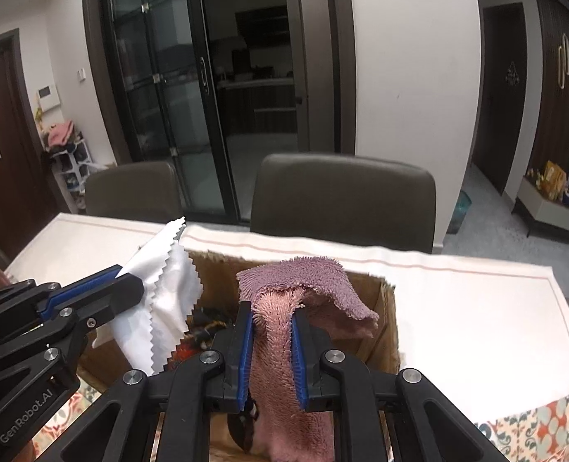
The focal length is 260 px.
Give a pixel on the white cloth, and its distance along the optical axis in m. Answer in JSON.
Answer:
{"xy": [167, 282], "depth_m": 0.131}

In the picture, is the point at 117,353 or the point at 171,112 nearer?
the point at 117,353

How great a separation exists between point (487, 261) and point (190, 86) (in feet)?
4.920

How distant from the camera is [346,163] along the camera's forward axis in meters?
0.468

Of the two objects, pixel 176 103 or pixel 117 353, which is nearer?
pixel 117 353

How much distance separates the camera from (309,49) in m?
1.056

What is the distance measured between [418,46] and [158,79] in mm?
1370

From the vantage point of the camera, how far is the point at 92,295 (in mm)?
95

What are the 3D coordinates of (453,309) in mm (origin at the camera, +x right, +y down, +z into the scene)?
(256, 114, 308)

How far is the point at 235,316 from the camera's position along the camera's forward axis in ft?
0.832

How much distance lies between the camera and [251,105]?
8.286ft

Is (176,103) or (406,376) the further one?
(176,103)

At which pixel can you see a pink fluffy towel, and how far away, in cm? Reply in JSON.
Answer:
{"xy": [291, 287], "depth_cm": 11.3}

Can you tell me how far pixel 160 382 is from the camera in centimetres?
6.5

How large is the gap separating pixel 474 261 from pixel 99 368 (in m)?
0.562

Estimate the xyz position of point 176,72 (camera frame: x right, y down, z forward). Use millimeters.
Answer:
(-596, -912, 1143)

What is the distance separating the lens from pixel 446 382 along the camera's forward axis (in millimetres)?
225

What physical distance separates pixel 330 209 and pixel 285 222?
9.6 cm

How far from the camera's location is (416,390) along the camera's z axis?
5.8cm
